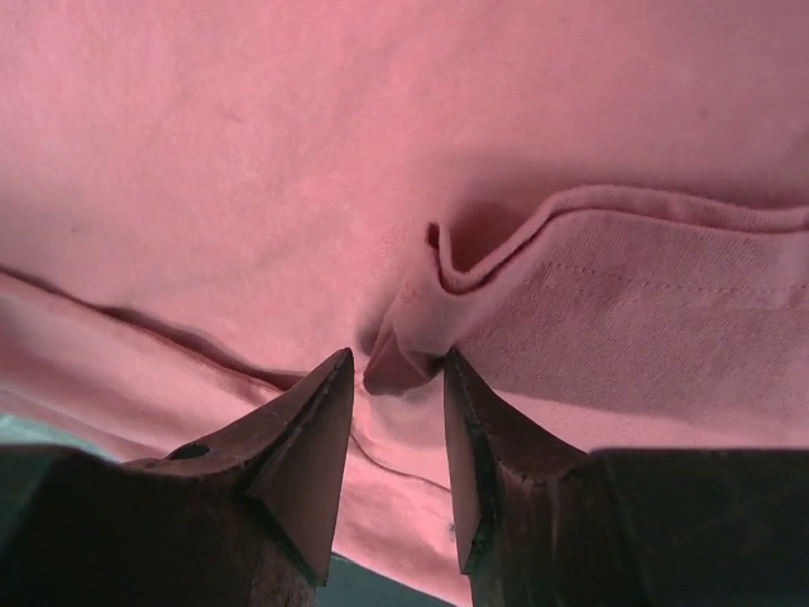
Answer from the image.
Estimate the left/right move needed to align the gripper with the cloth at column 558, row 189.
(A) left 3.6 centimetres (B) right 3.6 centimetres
(B) right 3.6 centimetres
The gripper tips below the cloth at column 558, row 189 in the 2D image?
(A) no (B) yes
(B) yes
